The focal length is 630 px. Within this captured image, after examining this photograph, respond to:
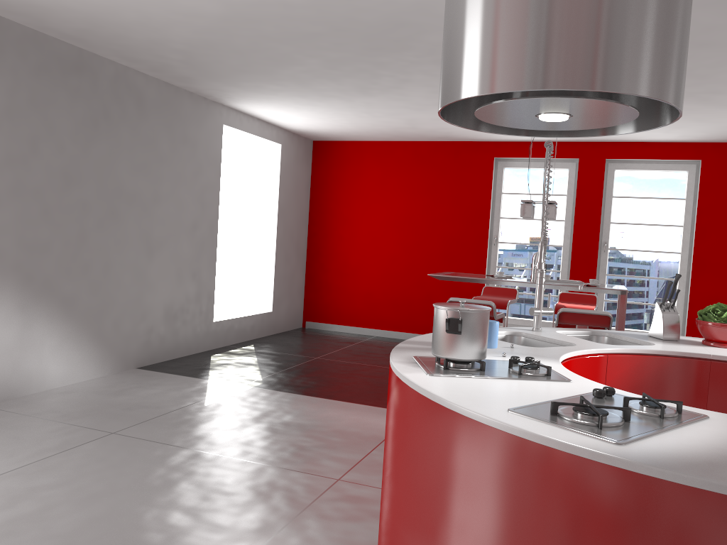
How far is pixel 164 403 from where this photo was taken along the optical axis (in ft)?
15.0

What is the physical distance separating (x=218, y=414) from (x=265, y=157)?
4.32 m

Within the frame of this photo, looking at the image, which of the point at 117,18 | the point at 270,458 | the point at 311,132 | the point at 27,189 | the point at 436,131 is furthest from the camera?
the point at 311,132

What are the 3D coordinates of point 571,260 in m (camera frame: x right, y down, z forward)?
(2.49, -0.15, 7.55)

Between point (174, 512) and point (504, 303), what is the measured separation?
4422 mm

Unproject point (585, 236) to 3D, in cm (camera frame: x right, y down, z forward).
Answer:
(264, -43, 749)

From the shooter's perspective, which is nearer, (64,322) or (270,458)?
(270,458)

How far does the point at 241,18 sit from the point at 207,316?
353 cm

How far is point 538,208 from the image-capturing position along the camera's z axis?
7.78m

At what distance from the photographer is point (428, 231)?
816cm

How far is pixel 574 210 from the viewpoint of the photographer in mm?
7650

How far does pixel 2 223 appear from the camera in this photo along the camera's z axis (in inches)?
168

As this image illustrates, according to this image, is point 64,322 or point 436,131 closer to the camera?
point 64,322

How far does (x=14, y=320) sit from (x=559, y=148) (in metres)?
6.02

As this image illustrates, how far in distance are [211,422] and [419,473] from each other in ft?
9.03

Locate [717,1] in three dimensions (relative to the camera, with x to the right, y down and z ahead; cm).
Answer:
(180, -138, 321)

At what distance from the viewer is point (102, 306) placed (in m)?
5.21

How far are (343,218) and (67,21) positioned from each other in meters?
4.79

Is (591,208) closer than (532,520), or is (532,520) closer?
(532,520)

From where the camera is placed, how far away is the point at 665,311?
310 centimetres

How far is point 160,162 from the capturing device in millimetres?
5742

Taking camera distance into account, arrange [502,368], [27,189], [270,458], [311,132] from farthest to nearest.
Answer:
1. [311,132]
2. [27,189]
3. [270,458]
4. [502,368]

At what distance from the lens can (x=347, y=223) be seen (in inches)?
336
